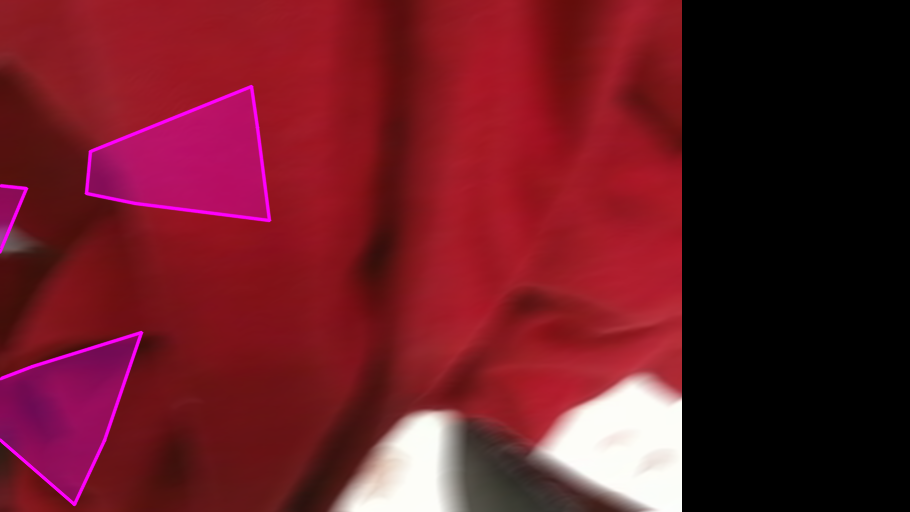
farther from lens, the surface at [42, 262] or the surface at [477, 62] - the surface at [42, 262]
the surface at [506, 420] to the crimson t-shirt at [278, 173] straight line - 130 millimetres
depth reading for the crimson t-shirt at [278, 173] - 118 millimetres
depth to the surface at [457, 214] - 136 millimetres
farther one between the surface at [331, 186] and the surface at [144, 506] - the surface at [144, 506]
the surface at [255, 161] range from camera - 118 millimetres
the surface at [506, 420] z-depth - 222 millimetres
